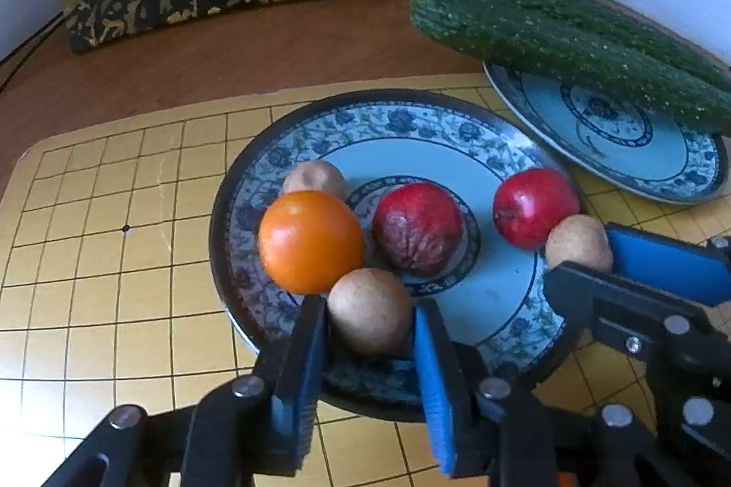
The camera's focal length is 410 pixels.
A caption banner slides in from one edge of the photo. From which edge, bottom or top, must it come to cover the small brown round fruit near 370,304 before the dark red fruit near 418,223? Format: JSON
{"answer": "bottom"}
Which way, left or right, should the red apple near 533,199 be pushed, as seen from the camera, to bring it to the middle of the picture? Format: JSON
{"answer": "left"}
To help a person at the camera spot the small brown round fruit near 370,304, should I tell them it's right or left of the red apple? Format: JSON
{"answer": "left"}
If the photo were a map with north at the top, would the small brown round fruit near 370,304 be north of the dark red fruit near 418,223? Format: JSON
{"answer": "no"}
